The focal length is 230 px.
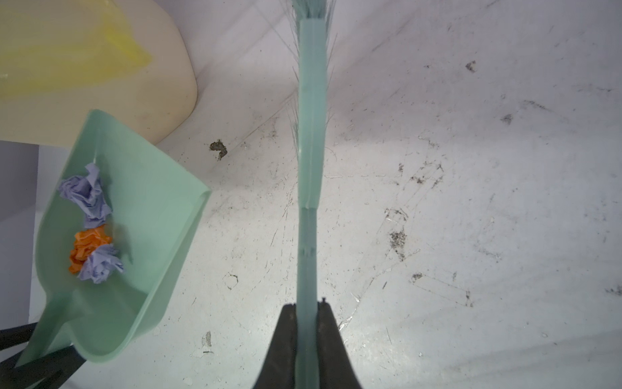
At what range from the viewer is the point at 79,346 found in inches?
5.60

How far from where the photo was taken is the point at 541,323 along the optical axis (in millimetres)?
196

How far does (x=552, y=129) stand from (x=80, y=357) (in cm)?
40.6

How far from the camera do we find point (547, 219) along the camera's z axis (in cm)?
19.5

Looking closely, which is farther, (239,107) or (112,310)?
(239,107)

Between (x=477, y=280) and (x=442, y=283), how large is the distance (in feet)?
0.09

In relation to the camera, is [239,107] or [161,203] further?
[239,107]

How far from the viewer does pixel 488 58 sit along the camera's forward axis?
210 millimetres

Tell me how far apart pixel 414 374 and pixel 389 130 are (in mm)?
225

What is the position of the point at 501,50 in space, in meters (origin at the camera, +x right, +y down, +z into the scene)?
(0.172, -0.123, 0.206)

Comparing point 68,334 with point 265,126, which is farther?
point 265,126

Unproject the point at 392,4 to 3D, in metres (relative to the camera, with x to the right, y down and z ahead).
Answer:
(0.087, -0.191, 0.238)

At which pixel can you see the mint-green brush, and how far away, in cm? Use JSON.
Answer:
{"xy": [311, 130], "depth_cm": 9.0}

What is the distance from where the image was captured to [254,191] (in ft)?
0.96

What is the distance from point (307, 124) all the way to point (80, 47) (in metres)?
0.24

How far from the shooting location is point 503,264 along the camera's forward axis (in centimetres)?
20.4

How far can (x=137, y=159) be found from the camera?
0.543 ft

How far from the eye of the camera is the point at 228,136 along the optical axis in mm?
308
